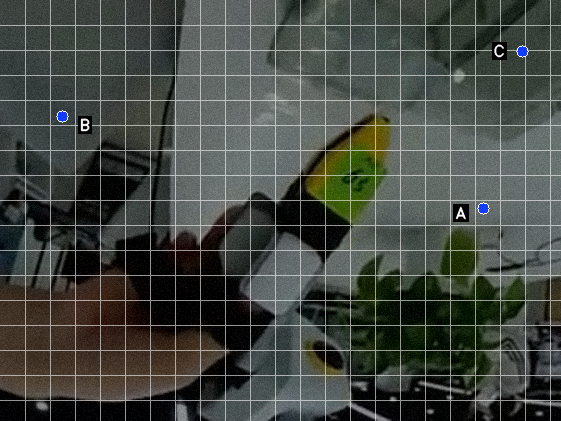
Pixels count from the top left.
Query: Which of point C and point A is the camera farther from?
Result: Point A.
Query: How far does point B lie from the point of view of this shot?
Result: Roughly 293mm.
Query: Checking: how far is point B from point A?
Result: Roughly 594mm.
